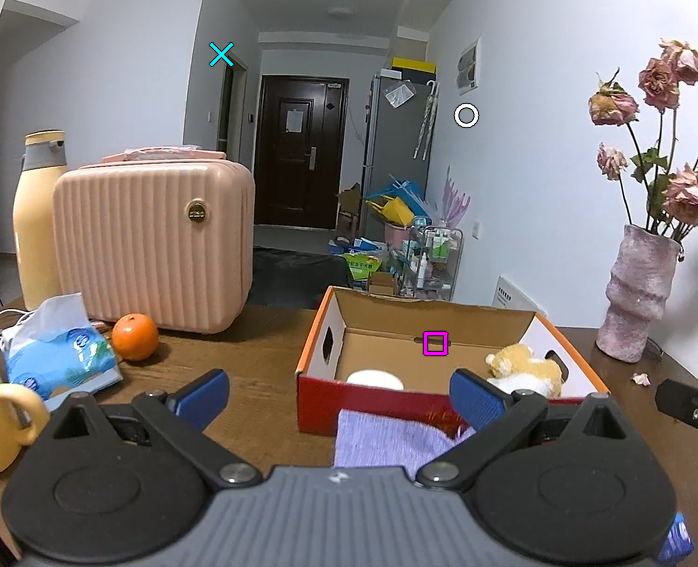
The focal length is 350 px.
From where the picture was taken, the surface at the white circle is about 197.7 centimeters away.
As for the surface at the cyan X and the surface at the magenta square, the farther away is the surface at the cyan X.
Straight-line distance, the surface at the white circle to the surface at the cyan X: 231.0 centimeters.
